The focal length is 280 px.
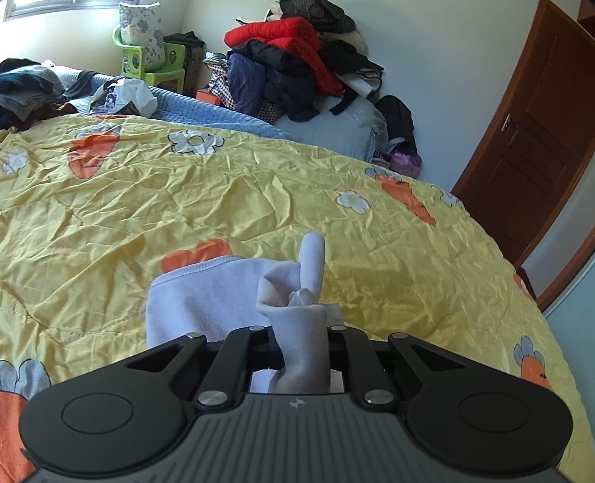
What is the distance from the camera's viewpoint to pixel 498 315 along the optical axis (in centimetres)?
34.8

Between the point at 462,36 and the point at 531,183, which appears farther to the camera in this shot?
the point at 531,183

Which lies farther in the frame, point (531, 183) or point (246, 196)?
point (531, 183)

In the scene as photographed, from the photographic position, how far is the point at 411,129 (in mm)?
1623

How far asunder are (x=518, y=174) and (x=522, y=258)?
716mm

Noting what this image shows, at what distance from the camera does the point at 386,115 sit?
1594 mm

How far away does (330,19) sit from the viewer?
1155 mm

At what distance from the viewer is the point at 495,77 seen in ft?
4.262

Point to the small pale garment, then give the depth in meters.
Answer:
[209, 294], 0.202 meters

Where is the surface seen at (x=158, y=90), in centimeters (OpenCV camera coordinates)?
(-37.2, -40.5, 61.4)

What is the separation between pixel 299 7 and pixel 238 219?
1475mm

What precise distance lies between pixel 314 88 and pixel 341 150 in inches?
13.99

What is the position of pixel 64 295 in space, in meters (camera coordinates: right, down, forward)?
(-0.200, 0.045, 0.178)

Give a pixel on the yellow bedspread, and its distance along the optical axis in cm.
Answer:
(186, 184), 35.5 cm

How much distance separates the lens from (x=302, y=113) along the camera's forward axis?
4.408 feet

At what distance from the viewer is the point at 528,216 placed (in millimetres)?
1633

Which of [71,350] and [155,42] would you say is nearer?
[71,350]

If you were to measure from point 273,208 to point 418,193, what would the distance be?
14.84 inches

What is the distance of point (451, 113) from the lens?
5.131 ft
